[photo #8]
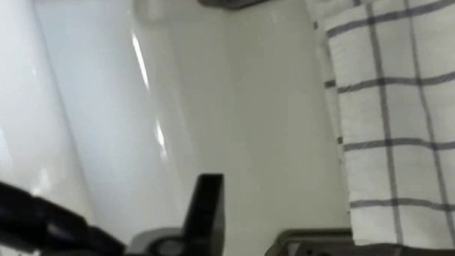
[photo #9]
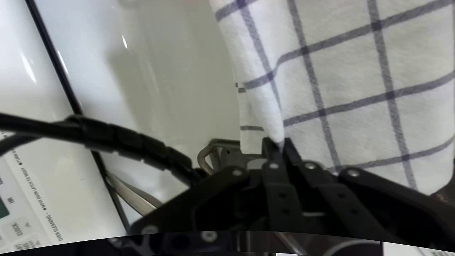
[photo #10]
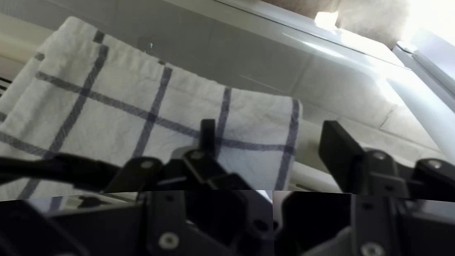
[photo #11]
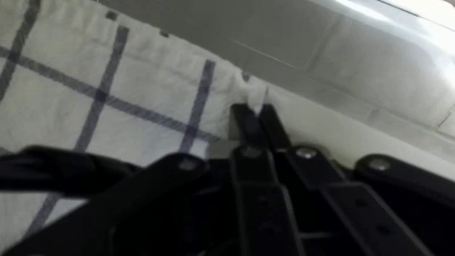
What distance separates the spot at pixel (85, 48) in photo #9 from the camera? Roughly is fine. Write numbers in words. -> Eleven inches.
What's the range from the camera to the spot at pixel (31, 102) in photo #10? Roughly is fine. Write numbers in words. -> Six inches.
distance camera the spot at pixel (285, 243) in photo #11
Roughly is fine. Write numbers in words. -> Four inches.
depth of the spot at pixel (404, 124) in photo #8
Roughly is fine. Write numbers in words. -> Thirteen inches.
